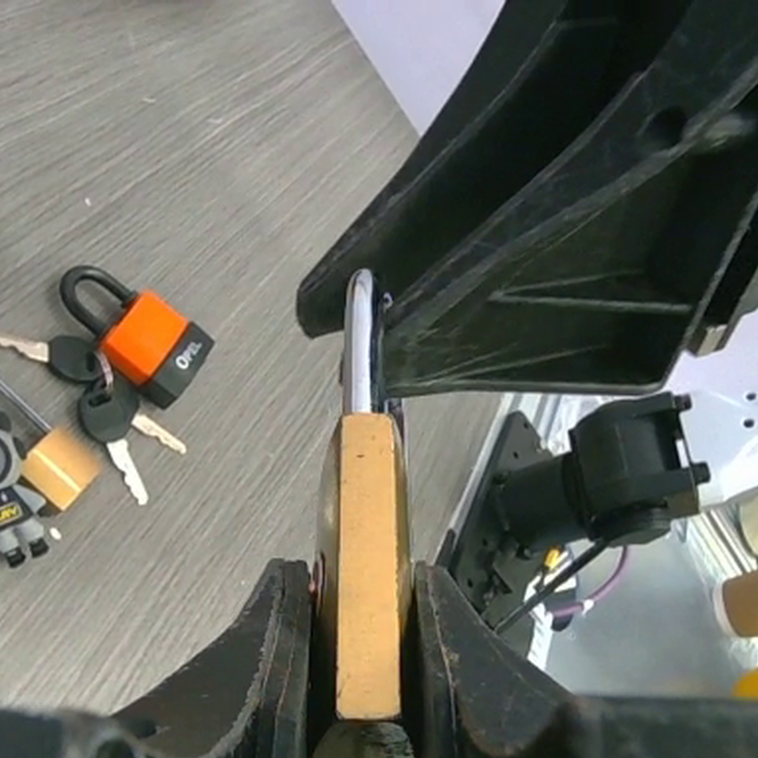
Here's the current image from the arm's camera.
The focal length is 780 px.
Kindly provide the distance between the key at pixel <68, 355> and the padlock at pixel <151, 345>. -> 3.7 centimetres
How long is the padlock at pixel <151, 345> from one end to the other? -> 7.3 centimetres
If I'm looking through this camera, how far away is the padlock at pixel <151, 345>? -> 35.8 centimetres
